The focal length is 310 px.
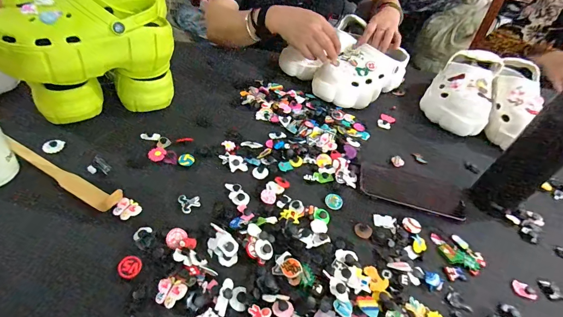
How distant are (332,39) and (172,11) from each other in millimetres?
1933

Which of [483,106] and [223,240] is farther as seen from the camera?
[483,106]

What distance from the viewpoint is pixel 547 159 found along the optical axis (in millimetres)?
462

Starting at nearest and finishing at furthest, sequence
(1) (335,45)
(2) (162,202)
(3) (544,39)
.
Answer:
(2) (162,202) < (1) (335,45) < (3) (544,39)

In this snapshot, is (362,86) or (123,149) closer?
(123,149)

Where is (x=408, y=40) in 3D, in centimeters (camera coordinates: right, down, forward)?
(103.6, -97.7, 263.2)

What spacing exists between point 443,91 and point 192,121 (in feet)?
1.725

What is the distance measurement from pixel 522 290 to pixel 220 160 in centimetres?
45.0

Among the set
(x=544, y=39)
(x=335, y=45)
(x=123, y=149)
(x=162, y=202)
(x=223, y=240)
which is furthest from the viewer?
(x=544, y=39)

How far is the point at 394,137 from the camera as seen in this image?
64.8 centimetres

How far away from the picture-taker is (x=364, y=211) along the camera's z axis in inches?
19.35

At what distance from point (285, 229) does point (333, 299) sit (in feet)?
0.331

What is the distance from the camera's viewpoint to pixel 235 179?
0.481 metres

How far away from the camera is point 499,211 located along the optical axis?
540 mm

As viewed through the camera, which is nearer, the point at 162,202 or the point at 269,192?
the point at 162,202

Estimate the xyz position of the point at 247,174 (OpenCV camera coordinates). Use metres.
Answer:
(-0.056, 0.026, 0.494)

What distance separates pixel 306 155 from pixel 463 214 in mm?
259

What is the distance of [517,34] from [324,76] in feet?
2.506

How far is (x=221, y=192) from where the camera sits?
1.504 ft

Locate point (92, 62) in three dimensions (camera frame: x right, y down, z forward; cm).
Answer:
(-27.7, -14.0, 42.1)

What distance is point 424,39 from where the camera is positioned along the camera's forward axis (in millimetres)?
2458

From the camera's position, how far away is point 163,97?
55.3cm

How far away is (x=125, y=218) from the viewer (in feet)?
1.283
